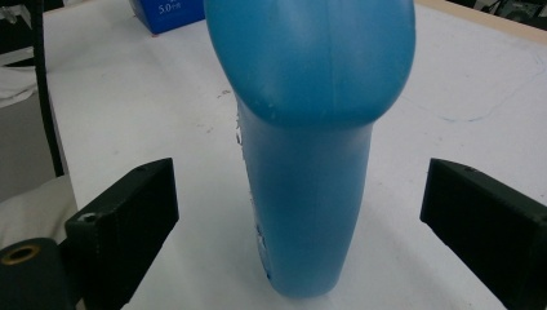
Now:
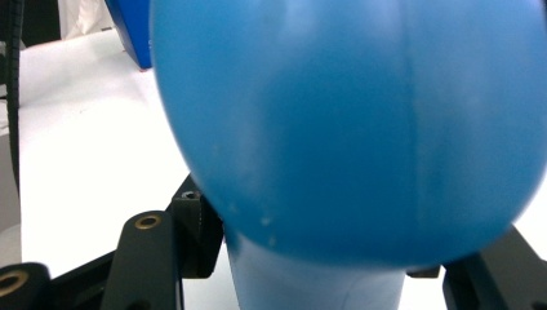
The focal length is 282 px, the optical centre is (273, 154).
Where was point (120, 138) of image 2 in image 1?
[141, 100]
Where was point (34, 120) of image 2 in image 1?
[61, 85]
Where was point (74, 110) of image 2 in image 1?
[95, 74]
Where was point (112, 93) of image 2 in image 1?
[129, 58]
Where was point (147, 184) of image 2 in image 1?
[169, 138]
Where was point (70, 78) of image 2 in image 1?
[87, 44]
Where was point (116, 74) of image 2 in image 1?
[130, 39]
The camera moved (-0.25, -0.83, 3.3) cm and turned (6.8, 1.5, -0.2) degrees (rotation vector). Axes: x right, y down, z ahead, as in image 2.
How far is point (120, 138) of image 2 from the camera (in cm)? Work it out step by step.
Same point in image 1: (141, 100)
Lens distortion: small
Without the rotation = (141, 100) rotated by (-6.8, -1.5, 0.2) degrees = (134, 133)
Disparity in x = 134 - 120 = 14 px
Pixels from centre = 134 - 273 = -139 px
Depth = (focal length * move right - pixels from centre * move ahead) / disparity = (282 * (-0.25) - (-139) * 3.3) / 14 = (-70.5 - (-458.7)) / 14 = 388.2 / 14 = 27.7 cm
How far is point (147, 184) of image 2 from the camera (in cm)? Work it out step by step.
Same point in image 1: (169, 138)
Lens distortion: small
Without the rotation = (169, 138) rotated by (-6.8, -1.5, 0.2) degrees = (160, 171)
Disparity in x = 160 - 147 = 13 px
Pixels from centre = 160 - 273 = -113 px
Depth = (focal length * move right - pixels from centre * move ahead) / disparity = (282 * (-0.25) - (-113) * 3.3) / 13 = (-70.5 - (-372.9)) / 13 = 302.4 / 13 = 23.3 cm
